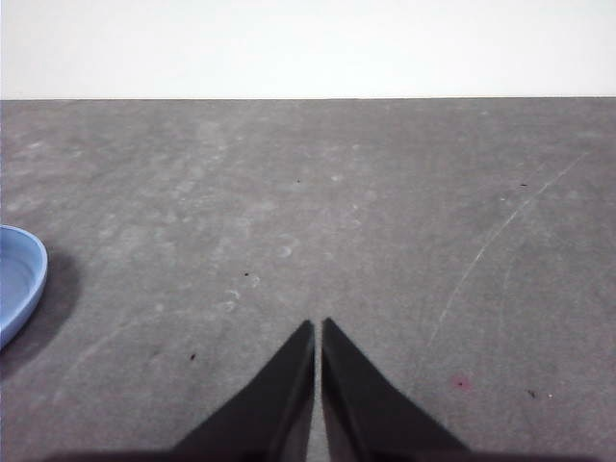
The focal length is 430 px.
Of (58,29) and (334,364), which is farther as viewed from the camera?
(58,29)

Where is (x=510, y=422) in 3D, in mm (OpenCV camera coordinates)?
(101, 100, 226)

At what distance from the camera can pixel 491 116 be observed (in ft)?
1.97

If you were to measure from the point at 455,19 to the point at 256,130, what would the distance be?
0.32m

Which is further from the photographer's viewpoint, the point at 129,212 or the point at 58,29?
the point at 58,29

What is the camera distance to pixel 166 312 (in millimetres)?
302

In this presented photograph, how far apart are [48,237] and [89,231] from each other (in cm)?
3.5

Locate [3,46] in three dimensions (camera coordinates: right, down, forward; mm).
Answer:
(-506, -297, 699)

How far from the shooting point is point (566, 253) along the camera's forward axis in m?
0.34

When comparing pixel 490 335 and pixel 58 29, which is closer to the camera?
pixel 490 335

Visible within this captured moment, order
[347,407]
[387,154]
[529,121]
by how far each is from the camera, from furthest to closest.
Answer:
[529,121], [387,154], [347,407]

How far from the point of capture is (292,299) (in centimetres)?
30.8

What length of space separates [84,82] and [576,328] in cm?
76.9

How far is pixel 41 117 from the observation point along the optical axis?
26.34 inches

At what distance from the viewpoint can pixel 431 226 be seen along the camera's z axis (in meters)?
0.38

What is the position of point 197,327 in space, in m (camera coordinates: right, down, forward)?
(-0.078, 0.065, 0.288)

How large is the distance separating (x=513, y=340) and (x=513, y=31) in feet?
1.69

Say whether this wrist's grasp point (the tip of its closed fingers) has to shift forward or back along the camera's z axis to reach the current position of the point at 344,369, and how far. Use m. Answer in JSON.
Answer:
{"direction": "back", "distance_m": 0.032}

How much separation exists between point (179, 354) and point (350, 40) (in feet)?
1.75

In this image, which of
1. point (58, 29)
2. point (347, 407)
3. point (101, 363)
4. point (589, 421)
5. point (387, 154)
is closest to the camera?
point (347, 407)

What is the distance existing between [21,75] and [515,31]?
0.78 meters

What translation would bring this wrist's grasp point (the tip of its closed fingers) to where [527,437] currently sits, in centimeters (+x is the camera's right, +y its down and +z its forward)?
(10.5, 7.5, 9.5)

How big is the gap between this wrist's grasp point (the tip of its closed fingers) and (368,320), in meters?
0.17

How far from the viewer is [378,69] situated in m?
0.66

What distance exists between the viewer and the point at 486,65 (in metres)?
0.64

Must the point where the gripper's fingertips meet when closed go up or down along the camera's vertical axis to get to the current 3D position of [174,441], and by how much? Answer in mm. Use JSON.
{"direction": "down", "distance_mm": 78}

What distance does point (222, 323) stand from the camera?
29.1 centimetres
